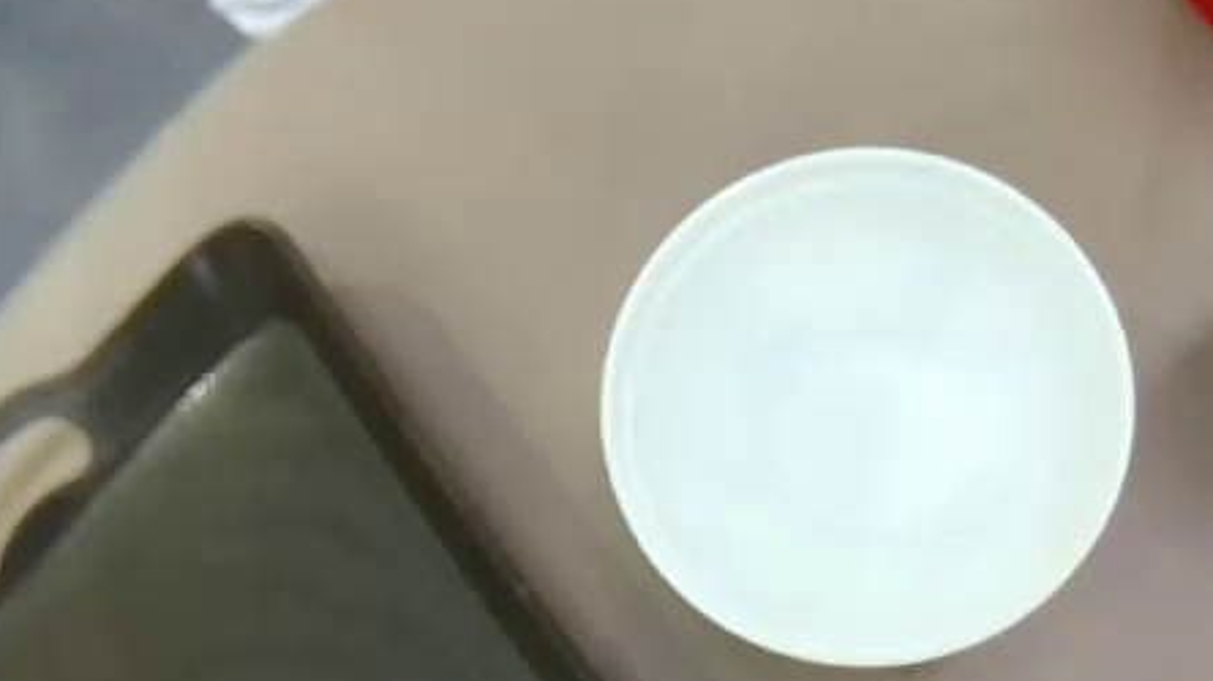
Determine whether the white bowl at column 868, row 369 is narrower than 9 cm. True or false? False
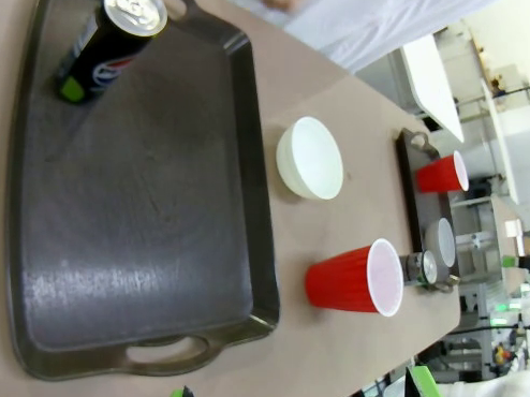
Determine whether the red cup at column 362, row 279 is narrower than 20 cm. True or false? True
